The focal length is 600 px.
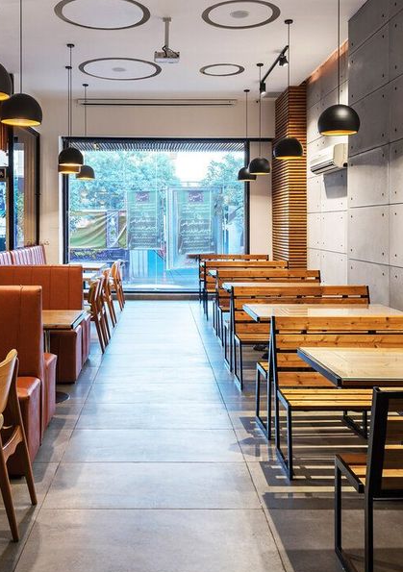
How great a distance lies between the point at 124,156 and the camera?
13.1 m

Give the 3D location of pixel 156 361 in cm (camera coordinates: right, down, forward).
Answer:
(-50, 84, 701)

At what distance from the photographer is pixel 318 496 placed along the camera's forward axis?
11.7 feet

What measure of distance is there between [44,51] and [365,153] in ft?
17.1

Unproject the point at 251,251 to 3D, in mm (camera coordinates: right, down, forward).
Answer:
(1085, -765, 12897)

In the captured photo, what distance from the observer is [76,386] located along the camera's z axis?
6.01 m

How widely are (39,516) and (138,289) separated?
10.0 meters

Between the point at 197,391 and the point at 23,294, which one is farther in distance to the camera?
the point at 197,391

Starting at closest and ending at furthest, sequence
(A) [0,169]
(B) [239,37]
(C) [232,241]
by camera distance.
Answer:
(B) [239,37], (A) [0,169], (C) [232,241]

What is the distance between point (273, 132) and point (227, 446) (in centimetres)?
929

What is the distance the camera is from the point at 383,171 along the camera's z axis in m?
6.24

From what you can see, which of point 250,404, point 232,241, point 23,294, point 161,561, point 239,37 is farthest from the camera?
point 232,241

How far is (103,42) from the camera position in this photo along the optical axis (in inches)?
330

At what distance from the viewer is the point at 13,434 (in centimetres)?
339

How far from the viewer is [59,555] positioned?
3.02 metres

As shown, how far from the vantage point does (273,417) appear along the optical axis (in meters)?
4.87

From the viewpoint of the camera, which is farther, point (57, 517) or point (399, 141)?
point (399, 141)

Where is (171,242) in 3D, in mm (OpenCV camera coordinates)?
(-663, -997, 13525)

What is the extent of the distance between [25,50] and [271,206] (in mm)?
5965

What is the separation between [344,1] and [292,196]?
477cm

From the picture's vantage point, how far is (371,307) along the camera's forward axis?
17.9ft

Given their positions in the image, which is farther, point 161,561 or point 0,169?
point 0,169

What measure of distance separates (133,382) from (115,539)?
2999 mm
